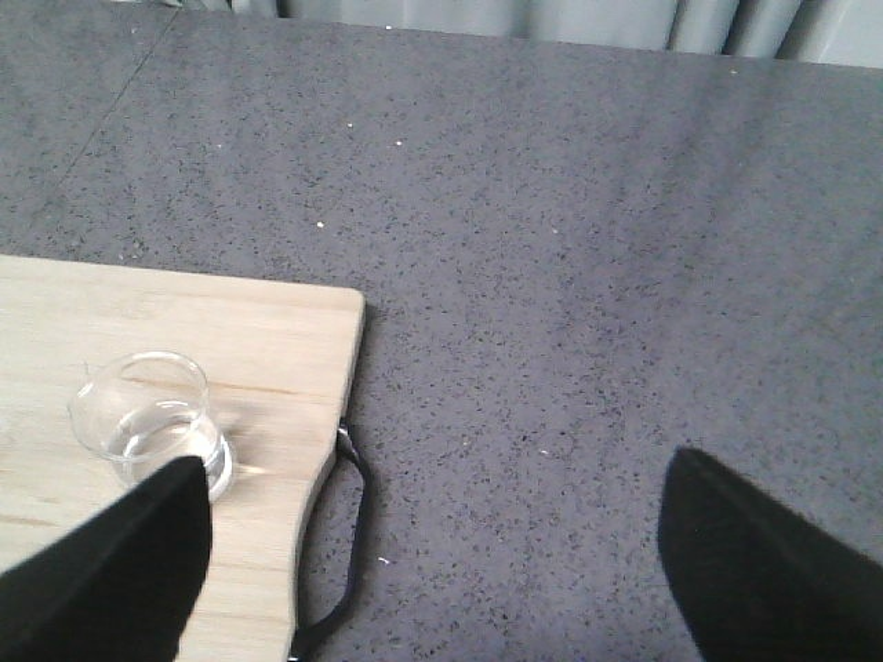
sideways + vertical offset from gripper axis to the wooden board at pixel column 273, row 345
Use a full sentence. It's 87 millimeters to the left and 67 millimeters down in the gripper's frame.
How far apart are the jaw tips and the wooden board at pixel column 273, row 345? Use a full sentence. Distance from the claw tips to the wooden board at pixel column 273, row 345 is estimated at 253 millimeters.
